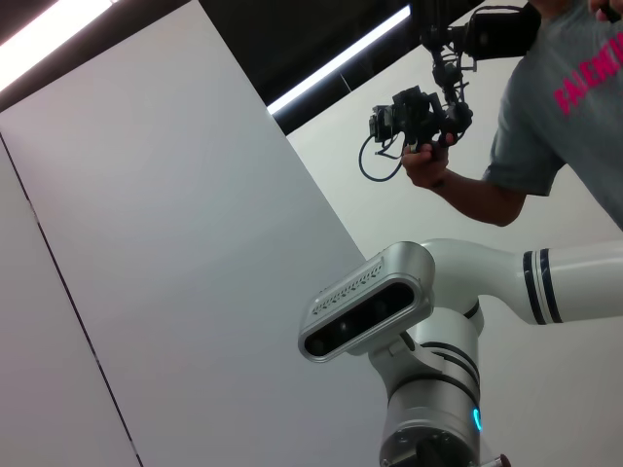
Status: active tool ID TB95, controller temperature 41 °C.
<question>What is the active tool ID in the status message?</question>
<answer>The active tool ID is TB95.</answer>
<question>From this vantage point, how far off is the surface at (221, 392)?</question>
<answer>~81.5cm</answer>
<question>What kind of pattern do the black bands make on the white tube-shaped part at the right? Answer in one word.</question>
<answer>Stripes</answer>
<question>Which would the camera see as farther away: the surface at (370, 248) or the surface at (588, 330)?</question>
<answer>the surface at (370, 248)</answer>
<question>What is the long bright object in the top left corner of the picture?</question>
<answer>It is a ceiling light.</answer>
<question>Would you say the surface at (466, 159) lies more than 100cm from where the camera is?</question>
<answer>yep</answer>
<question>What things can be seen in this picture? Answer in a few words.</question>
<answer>Robot arm, camera, person, ceiling lights, wall panels</answer>
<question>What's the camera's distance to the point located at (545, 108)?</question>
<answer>~96.1cm</answer>
